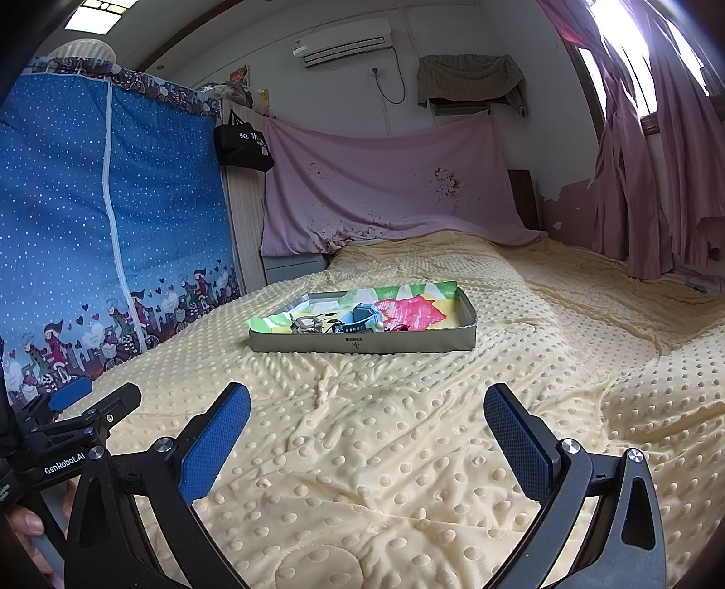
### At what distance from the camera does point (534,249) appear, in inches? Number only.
52.3

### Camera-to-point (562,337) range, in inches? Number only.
13.6

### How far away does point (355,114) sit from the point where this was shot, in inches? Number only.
69.2

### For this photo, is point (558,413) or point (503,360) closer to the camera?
point (558,413)

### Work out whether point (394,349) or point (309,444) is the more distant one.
point (394,349)

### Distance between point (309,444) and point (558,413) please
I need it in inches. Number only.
9.2

